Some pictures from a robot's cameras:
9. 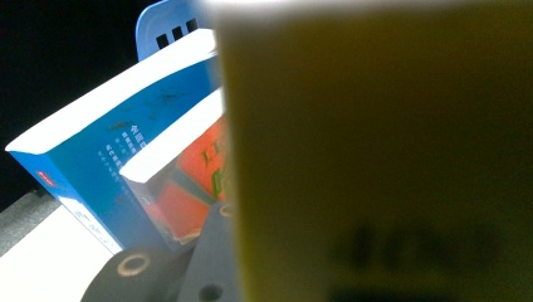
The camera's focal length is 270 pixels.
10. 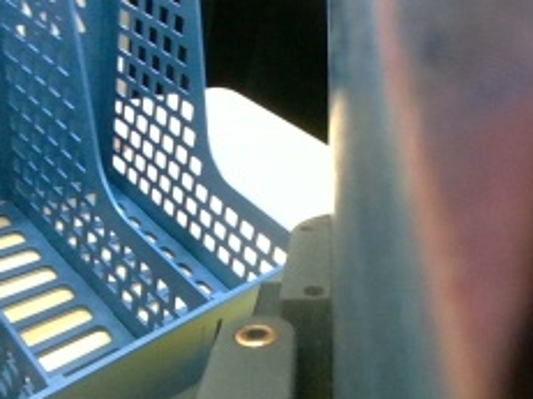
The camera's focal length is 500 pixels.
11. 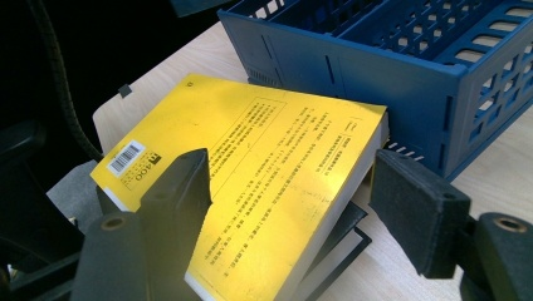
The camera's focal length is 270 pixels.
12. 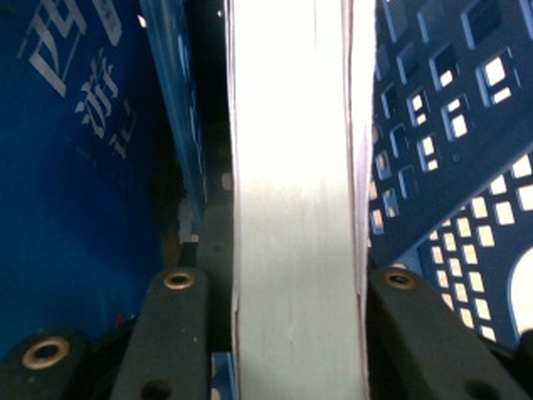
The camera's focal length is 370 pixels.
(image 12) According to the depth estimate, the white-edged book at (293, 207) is 6.6 cm from the camera.
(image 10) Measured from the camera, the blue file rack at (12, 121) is 38.5 cm away.
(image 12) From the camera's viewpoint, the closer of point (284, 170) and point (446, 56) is point (284, 170).
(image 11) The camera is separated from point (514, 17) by 25.1 cm.
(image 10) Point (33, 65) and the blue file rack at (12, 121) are 6.5 cm apart.
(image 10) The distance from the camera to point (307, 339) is 8.2 cm.
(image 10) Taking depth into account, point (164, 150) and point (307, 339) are 34.5 cm apart.
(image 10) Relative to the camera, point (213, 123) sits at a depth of 65.1 cm.
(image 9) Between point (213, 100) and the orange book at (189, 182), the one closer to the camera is the orange book at (189, 182).
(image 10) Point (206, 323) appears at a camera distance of 25.6 cm.
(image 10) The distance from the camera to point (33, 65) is 33.8 cm.
